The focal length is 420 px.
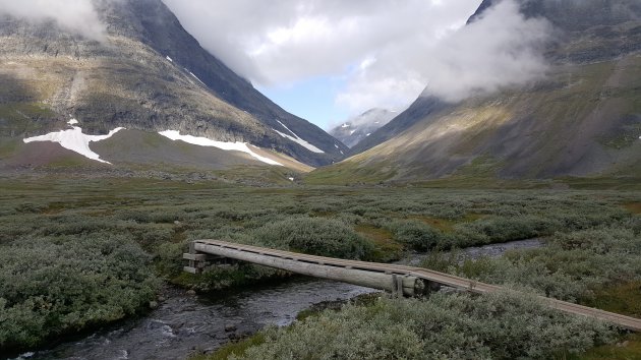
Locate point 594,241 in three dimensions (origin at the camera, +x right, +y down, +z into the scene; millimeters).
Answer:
(17310, 3886, 26719)

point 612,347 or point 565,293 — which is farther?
point 565,293

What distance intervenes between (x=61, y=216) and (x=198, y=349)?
3346cm

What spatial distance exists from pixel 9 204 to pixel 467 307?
65779 mm

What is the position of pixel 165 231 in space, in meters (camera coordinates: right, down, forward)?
(-12.54, 4.15, 34.22)

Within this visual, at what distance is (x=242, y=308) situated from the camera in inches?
792

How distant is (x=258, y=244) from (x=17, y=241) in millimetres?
15280

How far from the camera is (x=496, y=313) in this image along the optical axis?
11.8m

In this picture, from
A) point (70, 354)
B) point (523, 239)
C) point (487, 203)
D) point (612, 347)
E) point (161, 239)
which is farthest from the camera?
point (487, 203)

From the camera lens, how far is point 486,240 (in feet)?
125

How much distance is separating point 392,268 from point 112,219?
32.7 metres

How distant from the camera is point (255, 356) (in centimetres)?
1024

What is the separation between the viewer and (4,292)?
665 inches

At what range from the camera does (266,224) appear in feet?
118

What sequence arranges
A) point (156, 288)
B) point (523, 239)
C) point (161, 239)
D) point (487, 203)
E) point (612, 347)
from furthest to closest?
point (487, 203), point (523, 239), point (161, 239), point (156, 288), point (612, 347)

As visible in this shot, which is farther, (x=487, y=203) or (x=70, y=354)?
(x=487, y=203)

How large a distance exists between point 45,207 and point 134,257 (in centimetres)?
4468

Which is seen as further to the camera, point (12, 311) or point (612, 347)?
point (12, 311)

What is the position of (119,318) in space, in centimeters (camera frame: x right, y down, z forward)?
(-884, 611, 1862)

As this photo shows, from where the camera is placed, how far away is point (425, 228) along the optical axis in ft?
122

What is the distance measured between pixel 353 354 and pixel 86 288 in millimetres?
14962

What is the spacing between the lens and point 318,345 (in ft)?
32.2

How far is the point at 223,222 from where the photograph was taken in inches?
1665
